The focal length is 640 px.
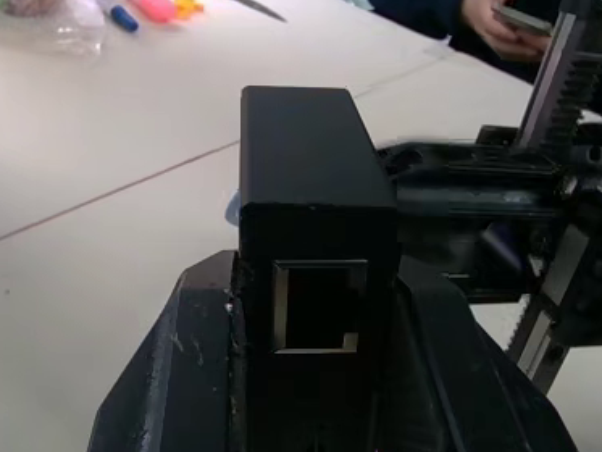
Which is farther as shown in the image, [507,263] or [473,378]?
[507,263]

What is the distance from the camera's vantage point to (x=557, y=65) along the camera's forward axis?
14.8 centimetres

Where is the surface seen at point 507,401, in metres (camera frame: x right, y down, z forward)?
(0.021, 0.018, 0.067)

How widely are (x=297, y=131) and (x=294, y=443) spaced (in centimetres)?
4.6

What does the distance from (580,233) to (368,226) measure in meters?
0.081

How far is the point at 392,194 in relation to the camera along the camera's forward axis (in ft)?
0.267

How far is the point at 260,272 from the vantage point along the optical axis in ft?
0.258

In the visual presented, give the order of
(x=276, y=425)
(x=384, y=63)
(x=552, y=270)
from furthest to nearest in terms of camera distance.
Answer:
(x=384, y=63), (x=552, y=270), (x=276, y=425)

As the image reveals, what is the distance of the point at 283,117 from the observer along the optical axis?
0.338 ft

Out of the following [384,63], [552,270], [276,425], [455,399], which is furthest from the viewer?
[384,63]

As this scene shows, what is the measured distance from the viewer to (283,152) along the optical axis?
0.091 m

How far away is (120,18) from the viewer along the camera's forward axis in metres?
0.496

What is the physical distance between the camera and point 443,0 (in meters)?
0.866

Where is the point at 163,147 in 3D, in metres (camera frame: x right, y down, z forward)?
(-0.082, -0.047, 0.375)

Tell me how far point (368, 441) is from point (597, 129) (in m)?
0.103

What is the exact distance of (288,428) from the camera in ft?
0.287

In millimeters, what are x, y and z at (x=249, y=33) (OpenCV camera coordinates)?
(-48, -177, 580)

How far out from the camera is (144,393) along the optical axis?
0.065m

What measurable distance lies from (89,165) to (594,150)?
26.0cm

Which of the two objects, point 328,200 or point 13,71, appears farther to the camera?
point 13,71

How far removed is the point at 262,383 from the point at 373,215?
27mm

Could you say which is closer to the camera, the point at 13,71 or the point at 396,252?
the point at 396,252
